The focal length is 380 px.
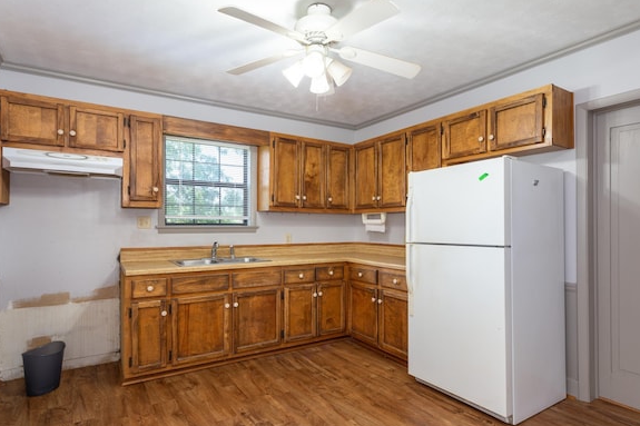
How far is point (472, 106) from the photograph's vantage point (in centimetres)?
351

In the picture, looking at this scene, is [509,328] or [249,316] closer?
[509,328]

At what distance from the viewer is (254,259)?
391cm

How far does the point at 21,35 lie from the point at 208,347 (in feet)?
8.80

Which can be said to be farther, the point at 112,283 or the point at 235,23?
the point at 112,283

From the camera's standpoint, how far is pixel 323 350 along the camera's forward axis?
374 centimetres

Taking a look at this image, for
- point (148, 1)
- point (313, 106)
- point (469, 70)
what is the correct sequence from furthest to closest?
1. point (313, 106)
2. point (469, 70)
3. point (148, 1)

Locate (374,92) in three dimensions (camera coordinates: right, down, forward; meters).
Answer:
(0.52, -1.15, 3.64)

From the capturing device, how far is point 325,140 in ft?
14.6

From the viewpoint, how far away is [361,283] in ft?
12.8

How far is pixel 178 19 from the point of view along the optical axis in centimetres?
229

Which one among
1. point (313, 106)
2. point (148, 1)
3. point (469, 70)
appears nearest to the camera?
point (148, 1)

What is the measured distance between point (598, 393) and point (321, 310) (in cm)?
227

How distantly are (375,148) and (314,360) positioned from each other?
2.29m

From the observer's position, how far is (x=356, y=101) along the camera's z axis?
3891 millimetres

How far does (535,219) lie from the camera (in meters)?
2.62

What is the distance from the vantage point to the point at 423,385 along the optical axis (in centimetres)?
299

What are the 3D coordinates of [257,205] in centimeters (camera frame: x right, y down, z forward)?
(-69, -9, 416)

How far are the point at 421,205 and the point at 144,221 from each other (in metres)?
2.50

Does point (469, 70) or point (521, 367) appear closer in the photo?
point (521, 367)

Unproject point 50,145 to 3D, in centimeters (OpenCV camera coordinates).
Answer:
(-210, -53, 288)

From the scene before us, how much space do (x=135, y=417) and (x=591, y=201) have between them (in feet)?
11.4

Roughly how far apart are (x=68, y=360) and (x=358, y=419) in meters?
2.50
